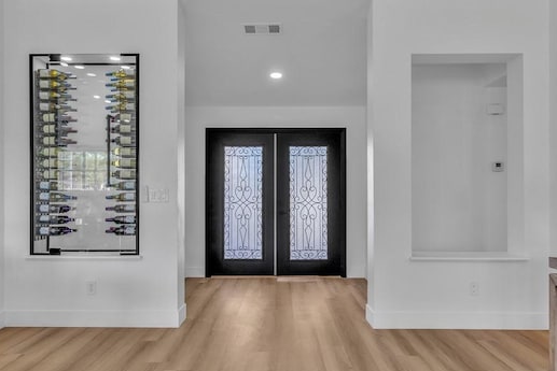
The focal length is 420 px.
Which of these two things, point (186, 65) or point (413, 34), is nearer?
point (413, 34)

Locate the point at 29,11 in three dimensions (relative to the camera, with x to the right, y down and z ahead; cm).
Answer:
(-208, -146, 354)

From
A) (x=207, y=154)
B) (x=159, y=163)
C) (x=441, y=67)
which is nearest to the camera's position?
(x=159, y=163)

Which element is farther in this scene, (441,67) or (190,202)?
(190,202)

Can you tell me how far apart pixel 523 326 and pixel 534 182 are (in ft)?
3.89

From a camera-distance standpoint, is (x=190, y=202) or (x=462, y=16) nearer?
(x=462, y=16)

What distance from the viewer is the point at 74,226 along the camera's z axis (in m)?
3.50

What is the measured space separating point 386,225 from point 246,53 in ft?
7.78

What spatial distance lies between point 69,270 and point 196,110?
3.28 meters

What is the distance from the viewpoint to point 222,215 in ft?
20.1

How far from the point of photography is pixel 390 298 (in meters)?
3.44

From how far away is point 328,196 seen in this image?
616 centimetres

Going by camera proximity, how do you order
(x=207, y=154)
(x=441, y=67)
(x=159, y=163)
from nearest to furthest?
(x=159, y=163)
(x=441, y=67)
(x=207, y=154)

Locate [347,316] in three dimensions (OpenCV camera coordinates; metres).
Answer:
(0.63, 1.20, 3.84)

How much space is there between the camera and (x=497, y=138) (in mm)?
5136

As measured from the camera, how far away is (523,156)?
3539mm

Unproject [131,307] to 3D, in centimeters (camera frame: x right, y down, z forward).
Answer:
(-121, 101, 345)

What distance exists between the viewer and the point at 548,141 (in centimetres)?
352

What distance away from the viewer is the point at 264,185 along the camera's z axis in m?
6.11

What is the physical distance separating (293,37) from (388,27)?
100 cm

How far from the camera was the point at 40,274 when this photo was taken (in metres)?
3.47

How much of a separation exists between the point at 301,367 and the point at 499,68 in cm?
392

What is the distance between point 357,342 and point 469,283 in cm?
112
